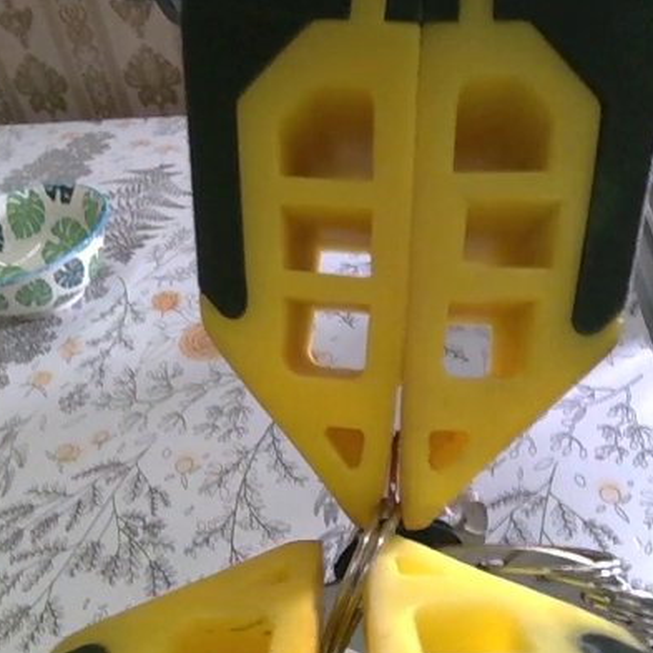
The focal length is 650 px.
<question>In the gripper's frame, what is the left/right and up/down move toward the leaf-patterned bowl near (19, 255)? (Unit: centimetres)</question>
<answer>22.8 to the left, 8.2 down</answer>
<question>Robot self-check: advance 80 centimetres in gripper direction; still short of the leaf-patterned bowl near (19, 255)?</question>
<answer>No</answer>
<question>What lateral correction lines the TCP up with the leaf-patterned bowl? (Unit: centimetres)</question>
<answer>22.8 to the left</answer>
